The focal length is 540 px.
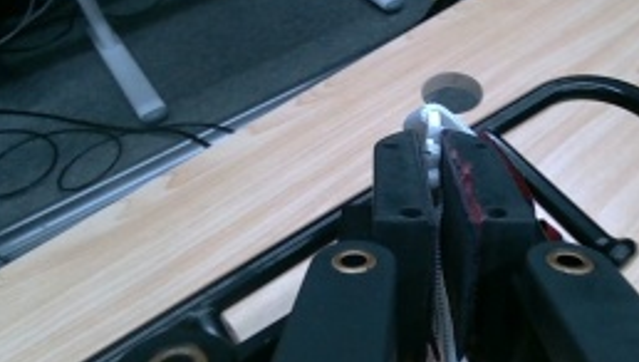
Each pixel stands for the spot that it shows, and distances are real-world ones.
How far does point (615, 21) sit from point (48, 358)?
0.506 m

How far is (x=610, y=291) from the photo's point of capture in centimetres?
6.3

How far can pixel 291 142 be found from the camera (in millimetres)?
417

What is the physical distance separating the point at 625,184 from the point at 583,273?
0.334m

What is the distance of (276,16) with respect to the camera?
1620 millimetres

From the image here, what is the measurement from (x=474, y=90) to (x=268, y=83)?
1.063m

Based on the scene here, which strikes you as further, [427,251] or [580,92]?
[580,92]

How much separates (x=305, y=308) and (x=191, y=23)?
169.8 centimetres

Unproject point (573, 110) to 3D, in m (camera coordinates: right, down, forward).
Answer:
(0.197, -0.055, 0.397)

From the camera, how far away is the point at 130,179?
4.241 ft

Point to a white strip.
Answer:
(434, 127)

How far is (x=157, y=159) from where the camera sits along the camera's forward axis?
1.321 m

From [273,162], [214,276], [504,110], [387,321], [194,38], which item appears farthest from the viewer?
[194,38]

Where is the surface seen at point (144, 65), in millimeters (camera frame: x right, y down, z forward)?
(-484, -325, 1547)

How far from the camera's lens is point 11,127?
4.770ft

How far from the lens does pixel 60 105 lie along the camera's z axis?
1.485m

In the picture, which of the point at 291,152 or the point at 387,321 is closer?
the point at 387,321

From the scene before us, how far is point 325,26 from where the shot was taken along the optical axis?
61.60 inches
